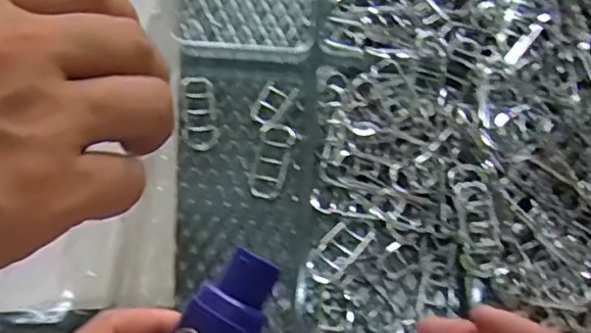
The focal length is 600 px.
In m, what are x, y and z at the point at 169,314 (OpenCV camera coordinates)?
(-0.058, 0.068, 0.276)

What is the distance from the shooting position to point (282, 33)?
44.2 cm

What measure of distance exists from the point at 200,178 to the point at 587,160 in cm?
25.0

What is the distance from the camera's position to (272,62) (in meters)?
0.432

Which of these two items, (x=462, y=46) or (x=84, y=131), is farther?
(x=462, y=46)

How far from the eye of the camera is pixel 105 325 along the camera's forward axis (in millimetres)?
261

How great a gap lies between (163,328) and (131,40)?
13.6cm

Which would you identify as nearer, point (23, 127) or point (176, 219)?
point (23, 127)

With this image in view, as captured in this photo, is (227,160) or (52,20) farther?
(227,160)

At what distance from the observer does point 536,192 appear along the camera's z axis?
380 millimetres

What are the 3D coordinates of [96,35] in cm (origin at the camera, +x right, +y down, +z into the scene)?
(-6.4, -4.2, 19.0)

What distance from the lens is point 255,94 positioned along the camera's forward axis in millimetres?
423

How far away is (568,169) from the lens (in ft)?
1.240

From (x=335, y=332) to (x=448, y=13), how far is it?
0.230 m

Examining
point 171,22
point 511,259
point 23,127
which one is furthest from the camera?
point 171,22

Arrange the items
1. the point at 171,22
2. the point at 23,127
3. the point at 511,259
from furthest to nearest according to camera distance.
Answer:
the point at 171,22
the point at 511,259
the point at 23,127

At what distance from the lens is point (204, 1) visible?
0.447 meters

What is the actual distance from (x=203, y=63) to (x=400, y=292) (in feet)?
0.683

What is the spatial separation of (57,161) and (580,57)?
1.123 feet

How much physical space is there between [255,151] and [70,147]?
0.233 m

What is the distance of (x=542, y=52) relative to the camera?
396 millimetres

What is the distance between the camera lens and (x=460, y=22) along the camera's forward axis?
41.7 cm

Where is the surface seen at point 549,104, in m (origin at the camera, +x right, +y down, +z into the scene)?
(0.161, -0.039, 0.387)
